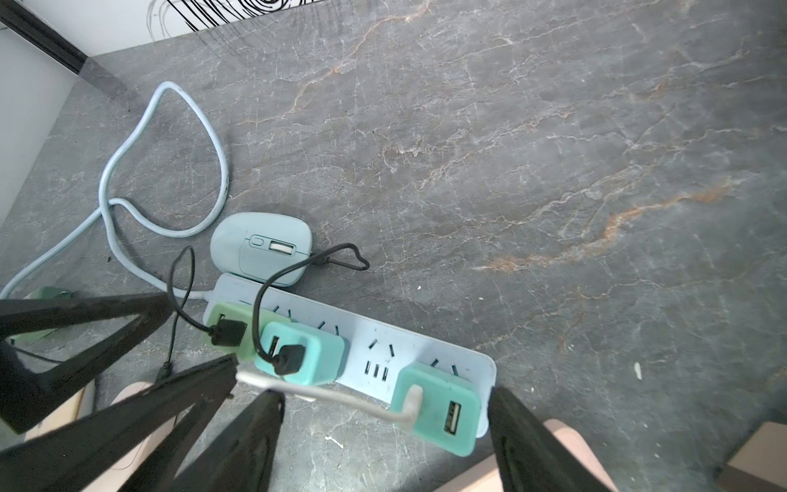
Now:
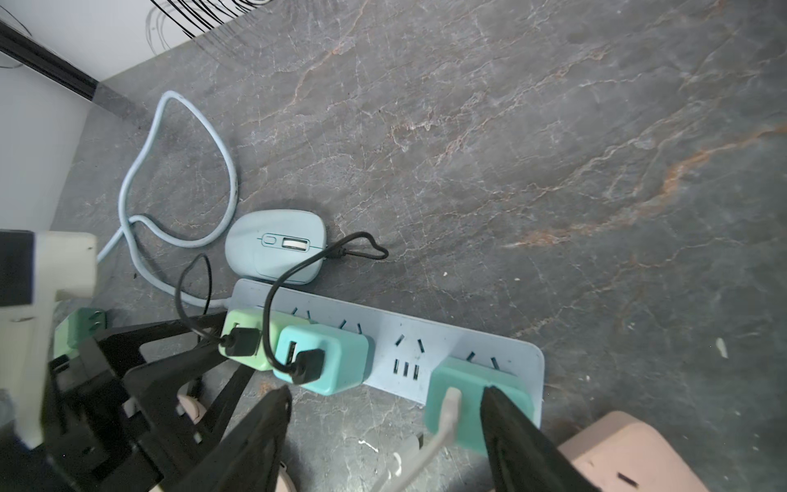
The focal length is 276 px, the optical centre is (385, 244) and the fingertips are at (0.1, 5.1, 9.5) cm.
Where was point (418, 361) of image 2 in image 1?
[388, 363]
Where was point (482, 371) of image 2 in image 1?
[444, 375]
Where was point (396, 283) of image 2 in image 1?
[374, 292]
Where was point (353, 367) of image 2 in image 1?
[329, 365]
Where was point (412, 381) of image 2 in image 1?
[381, 382]
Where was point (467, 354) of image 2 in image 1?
[432, 361]
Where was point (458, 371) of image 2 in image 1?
[423, 373]
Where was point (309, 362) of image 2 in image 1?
[291, 355]
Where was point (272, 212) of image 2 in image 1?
[262, 215]
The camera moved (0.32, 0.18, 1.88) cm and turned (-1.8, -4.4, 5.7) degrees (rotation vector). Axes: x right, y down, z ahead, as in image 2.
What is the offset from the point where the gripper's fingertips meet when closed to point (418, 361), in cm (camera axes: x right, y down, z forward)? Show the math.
Same point in image 1: (388, 363)
Lens distortion: small
Corrected for the turn = (388, 363) rotated by (1.8, 4.4, -5.7) degrees = (420, 352)
Disparity in y = 352 - 361 = -9 px, too small to triangulate
Depth ≈ 16.6 cm
Right of the camera ≈ 2.0 cm
Down from the camera ≈ 6.5 cm
Offset = (right, down, depth) - fingertips = (2.0, 6.5, 16.6) - (0.1, 5.1, 9.5) = (1.9, 1.4, 7.1) cm
Between the fingers? no
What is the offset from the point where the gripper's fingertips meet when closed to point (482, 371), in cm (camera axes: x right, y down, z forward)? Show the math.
Same point in image 1: (444, 375)
Lens distortion: small, but non-square pixels can throw off triangulation
Depth ≈ 12.8 cm
Right of the camera ≈ 4.5 cm
Down from the camera ≈ 5.5 cm
Offset = (right, down, depth) - fingertips = (4.5, 5.5, 12.8) - (0.1, 5.1, 9.5) = (4.4, 0.4, 3.3) cm
Between the fingers? no
